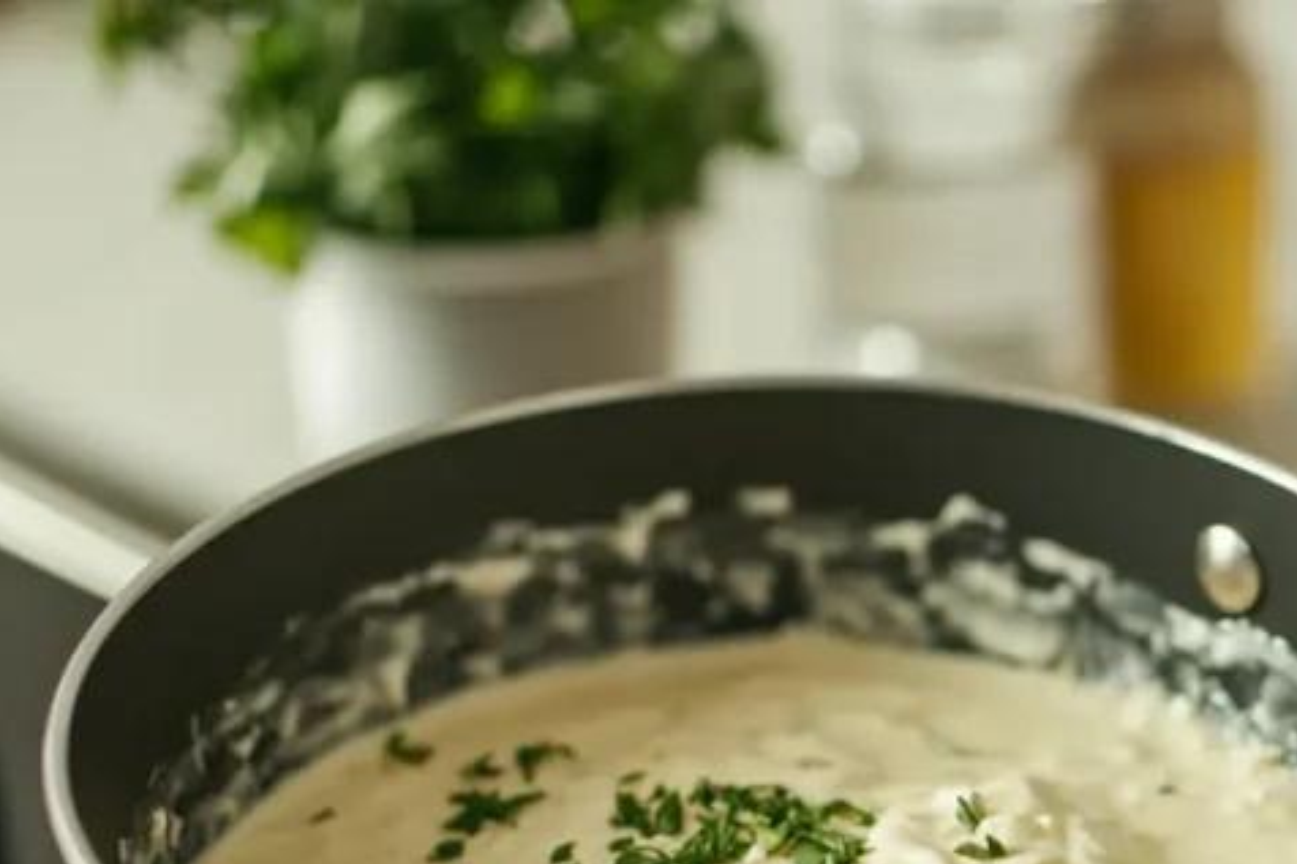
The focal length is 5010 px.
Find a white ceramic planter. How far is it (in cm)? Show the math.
Location: (470, 328)
Edges: (290, 363), (674, 290)
Span in the image = sqrt((674 - 290)**2 + (363 - 290)**2) = 391 px
Physical span ~ 9.2 cm
Distance = focal length * physical span / span in the image = 5010 * 9.2 / 391 = 117.9 cm
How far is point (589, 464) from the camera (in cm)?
106.6
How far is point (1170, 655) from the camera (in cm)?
106.3
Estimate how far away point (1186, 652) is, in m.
1.059
